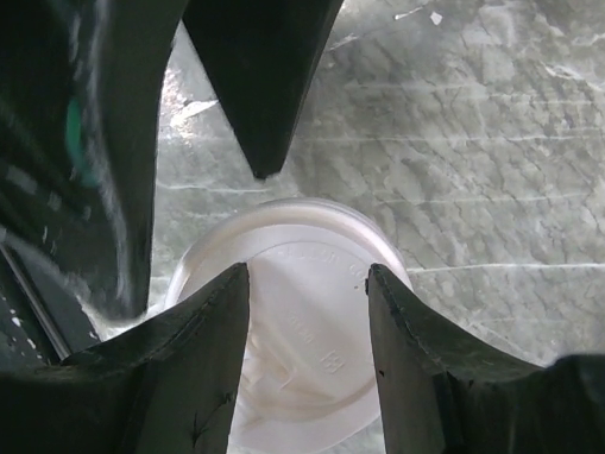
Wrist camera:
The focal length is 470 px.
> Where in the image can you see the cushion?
no cushion visible
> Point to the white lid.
(304,397)
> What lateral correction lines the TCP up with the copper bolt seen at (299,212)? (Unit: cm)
not in the image
